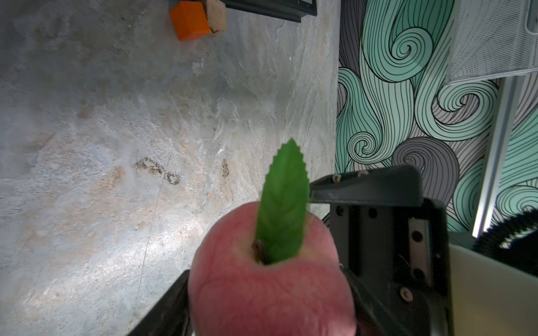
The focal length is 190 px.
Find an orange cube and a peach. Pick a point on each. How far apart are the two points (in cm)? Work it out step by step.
Orange cube: pixel (187, 14), depth ≈ 21.6 cm
Peach: pixel (316, 309), depth ≈ 5.8 cm
Offset across the image ≈ 23.3 cm
Depth offset = 21.6 − 5.8 = 15.8 cm
Total distance = √(offset across the image² + depth offset²) = √(23.3² + 15.8²) = 28.2 cm
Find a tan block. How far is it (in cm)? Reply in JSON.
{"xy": [215, 22], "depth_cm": 24.1}
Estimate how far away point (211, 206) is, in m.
0.30
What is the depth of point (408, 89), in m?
0.60
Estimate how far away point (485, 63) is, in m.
0.45
